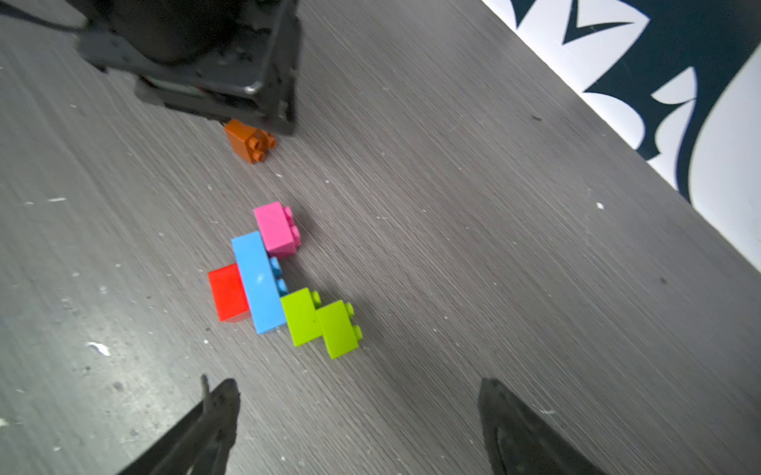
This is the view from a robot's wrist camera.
(1) left/right distance from the fingertips to the lego at [260, 271]
In m, please.
Solution: left: 0.076
(2) Estimate the camera's range to the lego at [260, 271]. In m, please. Leave out the unit.
Solution: 0.179
